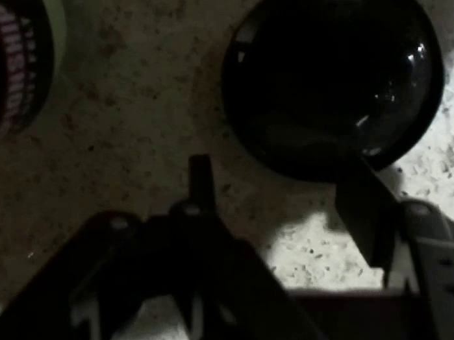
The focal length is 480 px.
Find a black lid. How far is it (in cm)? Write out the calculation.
Position in the image: (334, 80)
Endpoints: (224, 104), (439, 48)
Apparent span = sqrt((439 - 224)^2 + (104 - 48)^2) = 222 px
Actual span: about 7.4 cm
Distance from the camera = focal length * actual span / apparent span = 480 * 7.4 / 222 = 16.0 cm
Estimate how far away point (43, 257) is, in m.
0.237
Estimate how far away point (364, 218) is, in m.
0.142
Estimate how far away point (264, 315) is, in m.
0.080
